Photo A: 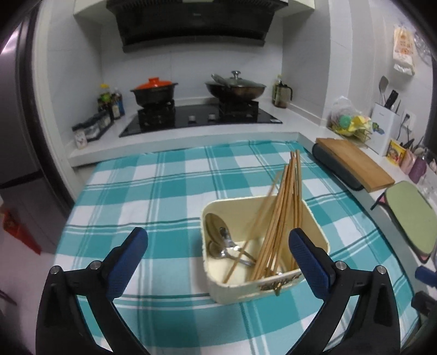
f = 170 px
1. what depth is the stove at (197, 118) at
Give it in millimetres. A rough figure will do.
763
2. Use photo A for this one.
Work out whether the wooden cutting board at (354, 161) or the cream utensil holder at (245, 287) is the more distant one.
wooden cutting board
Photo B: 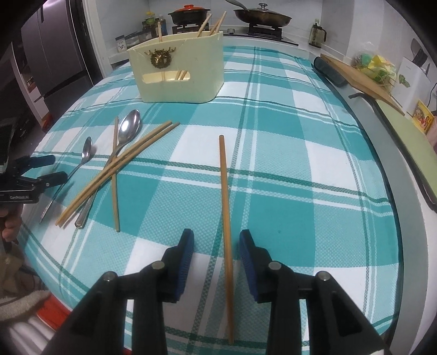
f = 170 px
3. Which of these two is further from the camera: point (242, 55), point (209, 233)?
point (242, 55)
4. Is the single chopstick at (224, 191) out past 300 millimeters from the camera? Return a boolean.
false
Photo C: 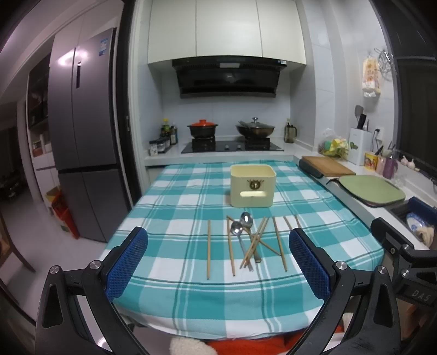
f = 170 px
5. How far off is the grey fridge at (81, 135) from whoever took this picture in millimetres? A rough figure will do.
942
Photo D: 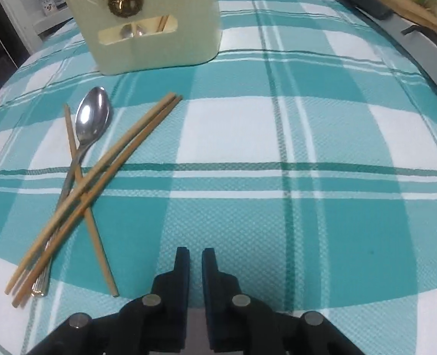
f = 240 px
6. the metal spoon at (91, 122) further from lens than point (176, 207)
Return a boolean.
true
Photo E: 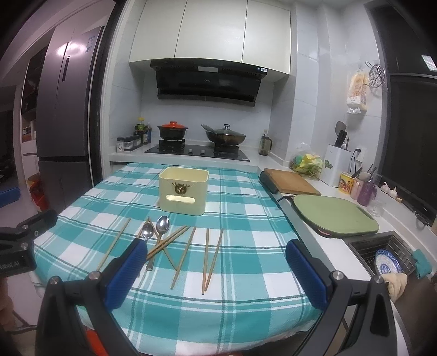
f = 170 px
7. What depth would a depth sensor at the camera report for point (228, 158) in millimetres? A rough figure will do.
1149
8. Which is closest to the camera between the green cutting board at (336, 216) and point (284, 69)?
green cutting board at (336, 216)
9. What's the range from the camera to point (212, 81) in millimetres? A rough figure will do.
1176
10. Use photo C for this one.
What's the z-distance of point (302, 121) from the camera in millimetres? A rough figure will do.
1283
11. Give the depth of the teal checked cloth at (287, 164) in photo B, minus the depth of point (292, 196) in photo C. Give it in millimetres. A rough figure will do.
-480
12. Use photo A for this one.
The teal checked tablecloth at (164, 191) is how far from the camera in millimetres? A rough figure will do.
440
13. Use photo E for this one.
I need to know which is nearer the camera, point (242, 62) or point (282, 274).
point (282, 274)
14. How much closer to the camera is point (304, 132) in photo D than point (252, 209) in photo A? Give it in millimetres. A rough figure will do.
84
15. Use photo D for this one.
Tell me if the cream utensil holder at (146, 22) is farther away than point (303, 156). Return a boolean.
true
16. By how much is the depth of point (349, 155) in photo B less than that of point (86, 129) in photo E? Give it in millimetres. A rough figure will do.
662
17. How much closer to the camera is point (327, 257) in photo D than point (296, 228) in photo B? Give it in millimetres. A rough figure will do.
25
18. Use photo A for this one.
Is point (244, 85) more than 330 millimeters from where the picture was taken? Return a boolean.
true
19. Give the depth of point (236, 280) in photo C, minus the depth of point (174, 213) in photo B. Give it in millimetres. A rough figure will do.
153
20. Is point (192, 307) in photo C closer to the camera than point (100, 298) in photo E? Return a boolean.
false
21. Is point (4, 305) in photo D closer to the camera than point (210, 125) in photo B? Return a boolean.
true
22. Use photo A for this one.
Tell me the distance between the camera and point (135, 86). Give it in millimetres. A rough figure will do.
884
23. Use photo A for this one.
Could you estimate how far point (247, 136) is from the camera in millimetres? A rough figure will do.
641
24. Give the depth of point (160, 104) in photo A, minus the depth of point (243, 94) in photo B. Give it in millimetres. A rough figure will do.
463
